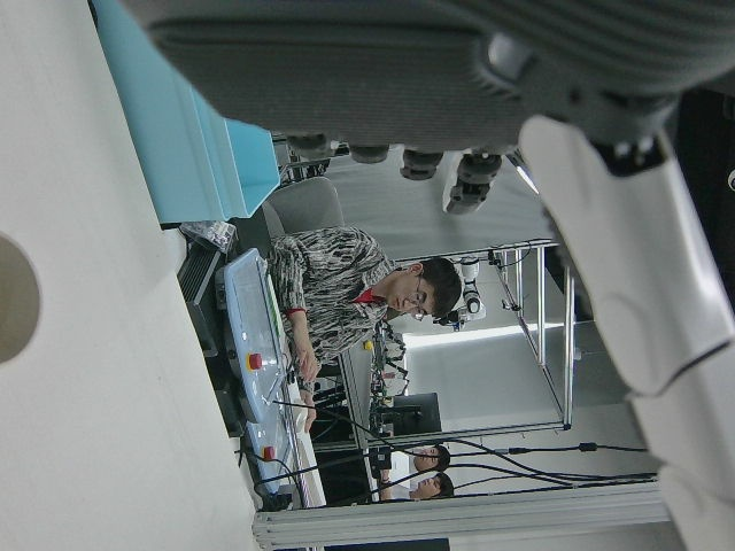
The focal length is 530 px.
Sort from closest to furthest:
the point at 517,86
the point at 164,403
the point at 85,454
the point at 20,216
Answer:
1. the point at 517,86
2. the point at 20,216
3. the point at 85,454
4. the point at 164,403

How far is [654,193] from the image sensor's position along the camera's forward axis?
0.100 metres

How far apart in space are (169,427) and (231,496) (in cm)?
23.4

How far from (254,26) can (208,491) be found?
2.639 ft

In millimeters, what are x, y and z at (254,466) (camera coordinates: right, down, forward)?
(-244, 410, 1125)

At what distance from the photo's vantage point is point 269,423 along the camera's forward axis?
3.944 ft

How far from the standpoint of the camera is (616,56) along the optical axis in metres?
0.069

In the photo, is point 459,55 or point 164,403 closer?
point 459,55

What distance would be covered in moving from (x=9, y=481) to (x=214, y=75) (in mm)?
462

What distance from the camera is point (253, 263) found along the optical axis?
1077 millimetres

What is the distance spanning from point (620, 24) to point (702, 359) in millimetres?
83

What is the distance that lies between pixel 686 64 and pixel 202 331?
2.803 feet

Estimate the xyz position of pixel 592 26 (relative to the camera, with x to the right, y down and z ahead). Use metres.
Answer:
(0.028, -0.031, 0.067)

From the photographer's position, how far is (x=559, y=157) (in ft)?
0.336

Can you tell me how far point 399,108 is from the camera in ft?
0.305

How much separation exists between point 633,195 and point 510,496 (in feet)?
2.961

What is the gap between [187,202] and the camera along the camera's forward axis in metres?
0.706

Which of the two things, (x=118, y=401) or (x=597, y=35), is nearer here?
(x=597, y=35)

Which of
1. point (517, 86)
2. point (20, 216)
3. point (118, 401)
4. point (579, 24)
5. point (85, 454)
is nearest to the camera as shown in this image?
point (579, 24)

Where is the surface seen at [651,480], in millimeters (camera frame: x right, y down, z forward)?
(447, 329, 839)

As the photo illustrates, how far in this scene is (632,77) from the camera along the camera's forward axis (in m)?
0.070

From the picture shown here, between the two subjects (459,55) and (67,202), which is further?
(67,202)

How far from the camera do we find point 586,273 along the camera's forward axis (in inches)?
4.63
